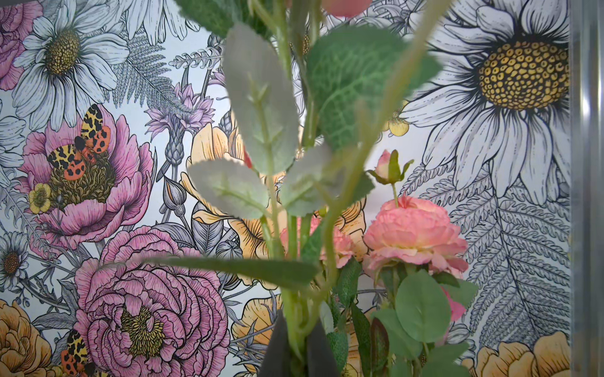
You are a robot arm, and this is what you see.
For this image, determine the depth of the point at 374,344. Roughly is fine.

The camera is separated from the point at 374,344 by 17 cm.

How far is the point at 335,336 from where the picture was taken? Roughly is fine.

The distance from the camera to the point at 335,336 is 22 cm.

Please tell me whether the point at 144,272 or the point at 485,359 is farther from the camera.

Given the point at 144,272 and the point at 485,359, the farther one from the lens is the point at 144,272.

Is the separation between the point at 126,141 and the camera under 89 cm? (yes/no)

yes

